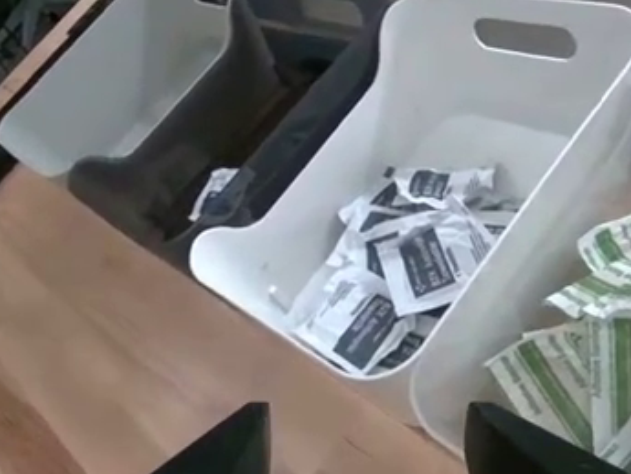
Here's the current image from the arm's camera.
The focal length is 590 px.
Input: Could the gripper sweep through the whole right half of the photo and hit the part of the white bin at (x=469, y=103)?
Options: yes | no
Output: yes
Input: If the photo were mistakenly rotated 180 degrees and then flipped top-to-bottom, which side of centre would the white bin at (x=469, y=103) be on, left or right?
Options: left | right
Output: left
